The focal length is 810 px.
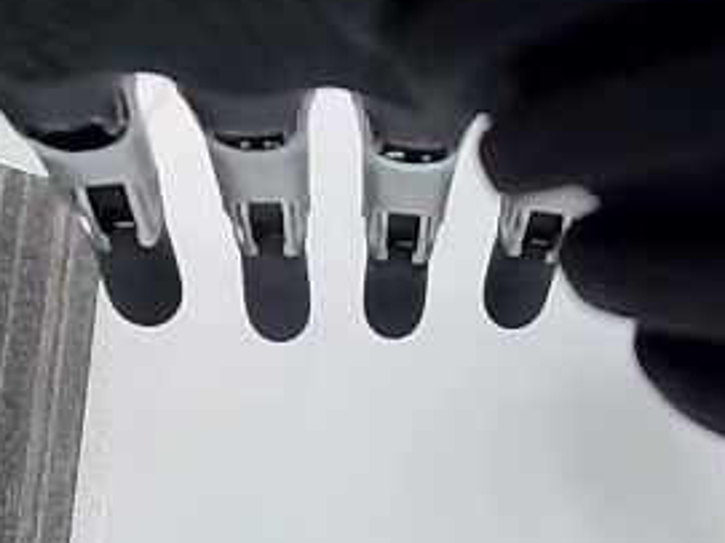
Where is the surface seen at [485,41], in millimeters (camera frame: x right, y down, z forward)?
(8, -15, 57)

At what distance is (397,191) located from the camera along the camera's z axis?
15.7 cm

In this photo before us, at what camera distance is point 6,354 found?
605 millimetres

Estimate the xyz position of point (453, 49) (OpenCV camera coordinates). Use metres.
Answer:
(0.007, -0.015, 0.059)

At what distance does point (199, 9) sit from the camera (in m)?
0.07

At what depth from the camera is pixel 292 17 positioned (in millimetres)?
70

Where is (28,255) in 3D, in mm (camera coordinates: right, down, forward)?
(-236, -7, 632)

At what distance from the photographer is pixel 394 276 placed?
6.93 inches

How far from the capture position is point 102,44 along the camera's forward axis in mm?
81

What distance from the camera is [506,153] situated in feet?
0.21

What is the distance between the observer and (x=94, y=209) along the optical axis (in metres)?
0.15

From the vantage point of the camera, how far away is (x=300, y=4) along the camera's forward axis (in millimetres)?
67
